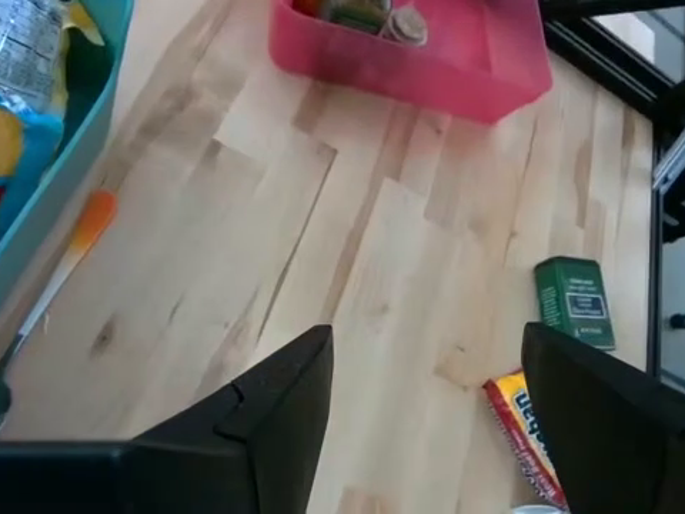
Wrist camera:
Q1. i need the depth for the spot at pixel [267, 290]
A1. 32.6 centimeters

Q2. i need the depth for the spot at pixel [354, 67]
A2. 37.7 centimeters

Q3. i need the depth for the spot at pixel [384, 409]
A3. 32.7 centimeters

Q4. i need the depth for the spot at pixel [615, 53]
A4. 55.2 centimeters

